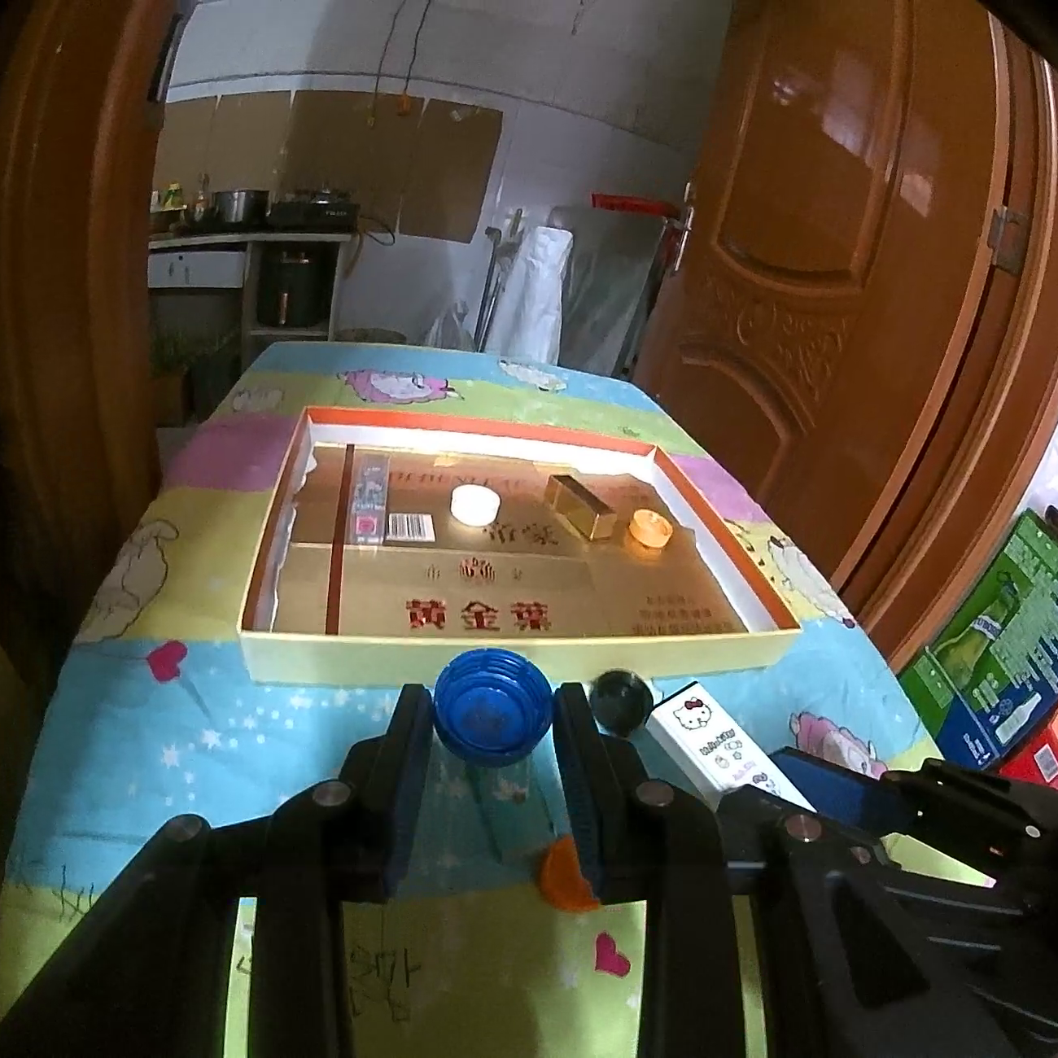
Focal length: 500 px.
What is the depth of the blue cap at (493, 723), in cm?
12.6
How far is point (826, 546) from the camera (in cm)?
63.3
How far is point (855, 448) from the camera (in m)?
0.57
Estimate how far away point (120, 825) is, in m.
0.13
